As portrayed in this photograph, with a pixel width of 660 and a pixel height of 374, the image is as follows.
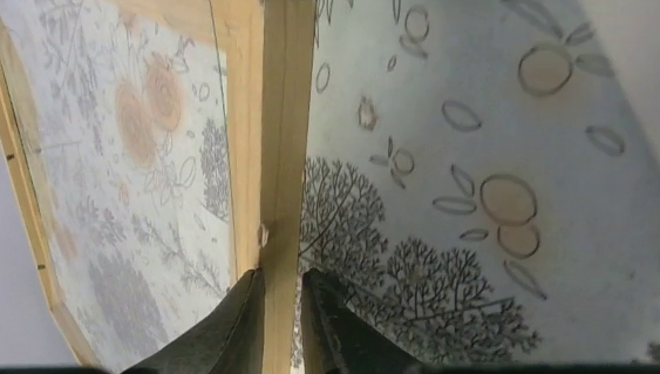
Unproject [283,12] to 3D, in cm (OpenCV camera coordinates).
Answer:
(-1.1, -3.9, 11.4)

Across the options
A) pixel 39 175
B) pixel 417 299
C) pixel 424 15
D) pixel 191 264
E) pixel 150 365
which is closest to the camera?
pixel 150 365

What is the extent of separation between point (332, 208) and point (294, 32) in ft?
0.149

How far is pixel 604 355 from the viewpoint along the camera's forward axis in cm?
9.1

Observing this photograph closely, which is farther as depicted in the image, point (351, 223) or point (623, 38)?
point (351, 223)

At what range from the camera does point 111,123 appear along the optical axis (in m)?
0.244

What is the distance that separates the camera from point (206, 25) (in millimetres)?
155

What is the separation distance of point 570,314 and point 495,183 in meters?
0.027

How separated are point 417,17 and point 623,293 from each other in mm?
60

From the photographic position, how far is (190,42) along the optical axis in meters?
0.166

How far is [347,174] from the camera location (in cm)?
12.7

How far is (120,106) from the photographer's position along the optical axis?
22.8 cm

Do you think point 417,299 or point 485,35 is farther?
point 417,299

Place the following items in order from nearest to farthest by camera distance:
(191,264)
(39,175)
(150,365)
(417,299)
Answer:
(150,365), (417,299), (191,264), (39,175)

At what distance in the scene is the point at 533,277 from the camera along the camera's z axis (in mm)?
97

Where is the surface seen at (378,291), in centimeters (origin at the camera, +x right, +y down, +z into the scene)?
(1.2, 2.7, 13.1)

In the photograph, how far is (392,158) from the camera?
0.115 meters

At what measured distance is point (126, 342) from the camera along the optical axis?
362 mm

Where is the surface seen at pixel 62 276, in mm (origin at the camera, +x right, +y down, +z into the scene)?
(-273, 91, 491)

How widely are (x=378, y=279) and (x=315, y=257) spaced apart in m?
0.024

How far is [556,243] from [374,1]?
58 mm

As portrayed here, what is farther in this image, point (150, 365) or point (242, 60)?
point (242, 60)
